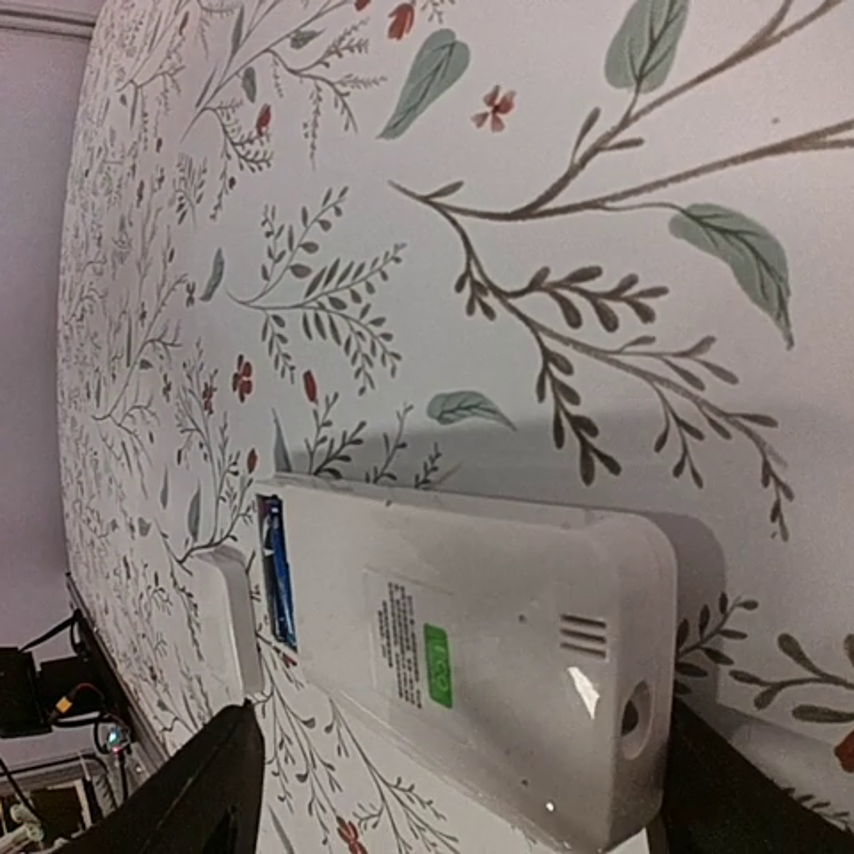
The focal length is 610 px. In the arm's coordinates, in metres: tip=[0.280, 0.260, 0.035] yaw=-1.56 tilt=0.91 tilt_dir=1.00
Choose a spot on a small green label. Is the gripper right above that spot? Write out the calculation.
Small green label: pixel (433, 636)
Where the gripper would land: (462, 732)
Offset right in the image ≈ -0.007 m
Offset up in the image ≈ 0.017 m
Image right, in the arm's axes = (cos(yaw), sin(yaw)) = (cos(-1.56), sin(-1.56)) = (0.011, -1.000)
Image up, in the arm's axes = (-sin(yaw), cos(yaw)) = (1.000, 0.011)
Move = offset right · image right + offset up · image up = -0.007 · (0.011, -1.000) + 0.017 · (1.000, 0.011) = (0.017, 0.007) m
New position = tip + move = (0.280, 0.260) + (0.017, 0.007) = (0.297, 0.267) m
Length of the move = √(0.017² + 0.007²) = 0.018 m
Lined up (within 0.02 m)? 0.018 < 0.02, so yes
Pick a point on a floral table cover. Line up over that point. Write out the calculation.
Floral table cover: pixel (659, 258)
Where the gripper would land: (462, 732)
Offset right in the image ≈ 0.027 m
Offset up in the image ≈ 0.079 m
Image right, in the arm's axes = (cos(yaw), sin(yaw)) = (cos(-1.56), sin(-1.56)) = (0.011, -1.000)
Image up, in the arm's axes = (-sin(yaw), cos(yaw)) = (1.000, 0.011)
Move = offset right · image right + offset up · image up = 0.027 · (0.011, -1.000) + 0.079 · (1.000, 0.011) = (0.079, -0.026) m
New position = tip + move = (0.280, 0.260) + (0.079, -0.026) = (0.359, 0.234) m
Length of the move = √(0.079² + (-0.026)²) = 0.083 m
Lined up before the move (within 0.02 m)? 0.083 ≥ 0.02, so no
